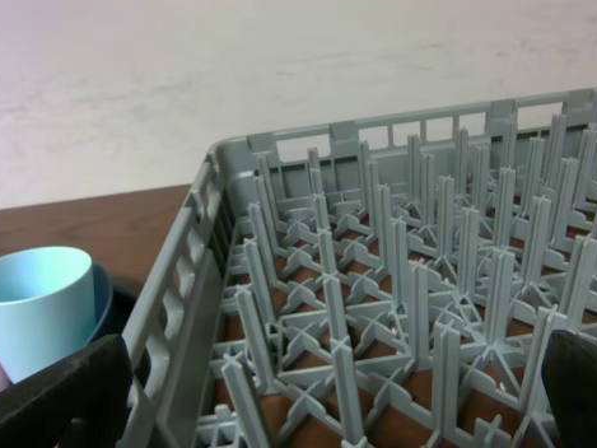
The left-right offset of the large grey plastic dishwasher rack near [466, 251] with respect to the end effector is 4 in to the right.
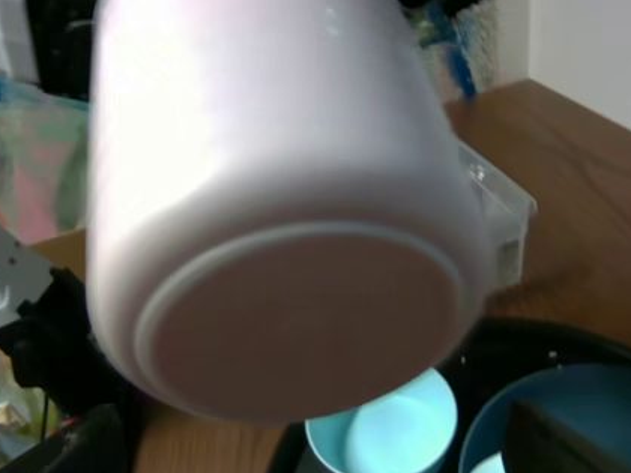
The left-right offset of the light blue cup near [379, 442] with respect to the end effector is 2 in to the right.
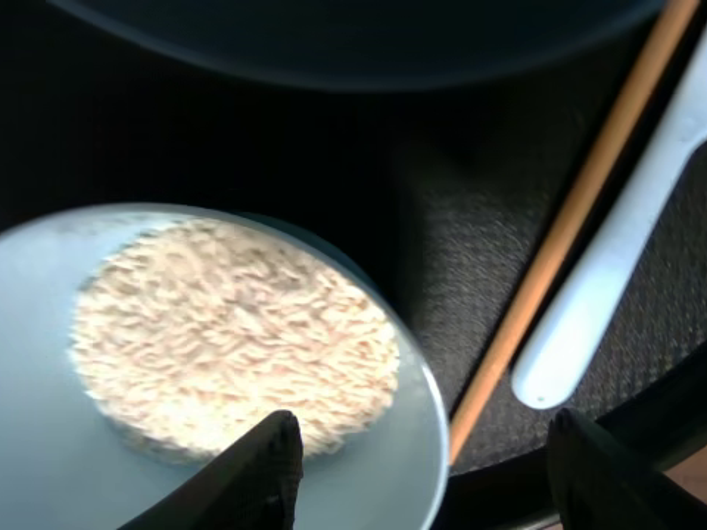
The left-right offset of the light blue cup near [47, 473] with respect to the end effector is 4 in to the left.
